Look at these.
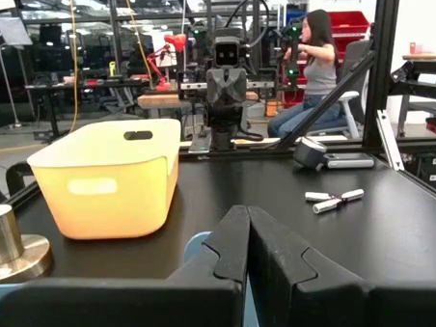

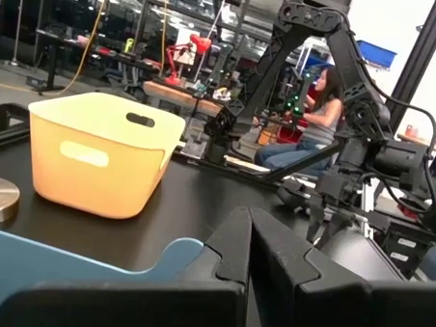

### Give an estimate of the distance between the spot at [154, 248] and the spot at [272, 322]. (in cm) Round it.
42 centimetres.

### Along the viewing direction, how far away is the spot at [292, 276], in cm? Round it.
6 centimetres.

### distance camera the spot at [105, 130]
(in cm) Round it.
71 centimetres.

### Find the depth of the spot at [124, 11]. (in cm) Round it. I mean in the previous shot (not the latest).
405 centimetres.

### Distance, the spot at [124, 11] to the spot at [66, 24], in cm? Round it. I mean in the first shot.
96 centimetres.

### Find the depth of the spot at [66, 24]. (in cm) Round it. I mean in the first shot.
436 centimetres.

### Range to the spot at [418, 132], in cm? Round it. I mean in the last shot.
378 centimetres.

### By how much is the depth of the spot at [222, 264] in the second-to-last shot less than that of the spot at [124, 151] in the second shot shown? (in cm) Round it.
37 centimetres.

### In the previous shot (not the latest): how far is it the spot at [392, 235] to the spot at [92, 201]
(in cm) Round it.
46 centimetres.

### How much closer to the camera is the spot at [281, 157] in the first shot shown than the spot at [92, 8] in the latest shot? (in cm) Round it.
347 centimetres.

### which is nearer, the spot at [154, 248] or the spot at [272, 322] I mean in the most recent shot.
The spot at [272, 322].

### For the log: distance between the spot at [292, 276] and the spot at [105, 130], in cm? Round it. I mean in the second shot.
71 centimetres.

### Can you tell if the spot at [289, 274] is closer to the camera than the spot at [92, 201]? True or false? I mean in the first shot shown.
True.

